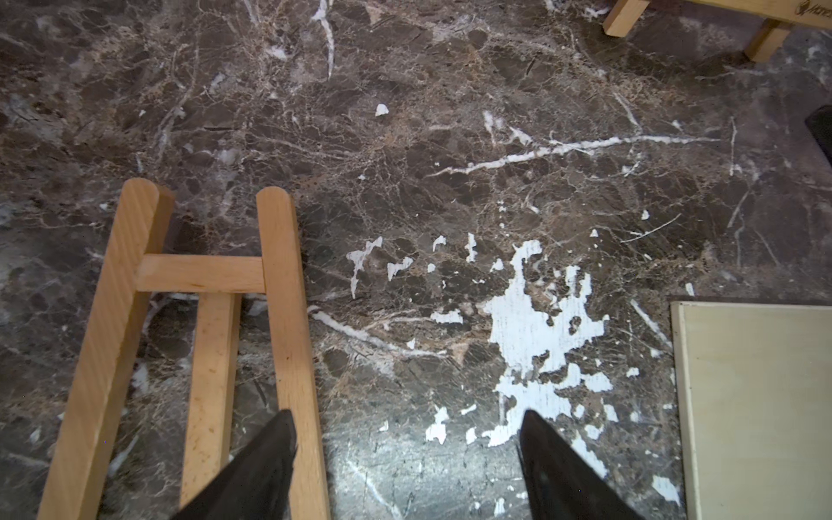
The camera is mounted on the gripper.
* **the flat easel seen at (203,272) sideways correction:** Left: 109 mm.
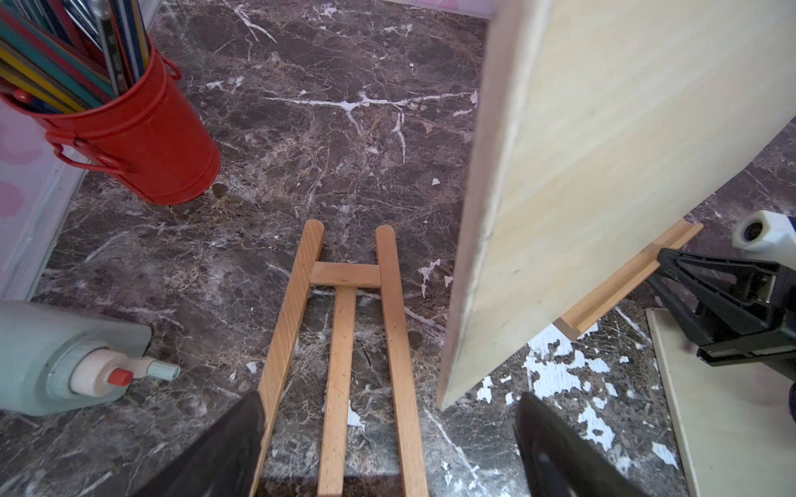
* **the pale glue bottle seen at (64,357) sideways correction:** Left: 198 mm.
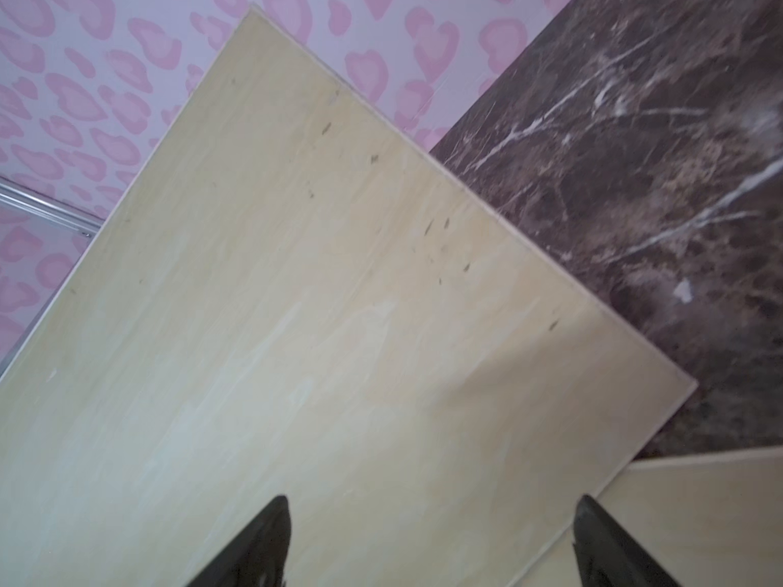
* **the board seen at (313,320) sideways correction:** Left: 68 mm.
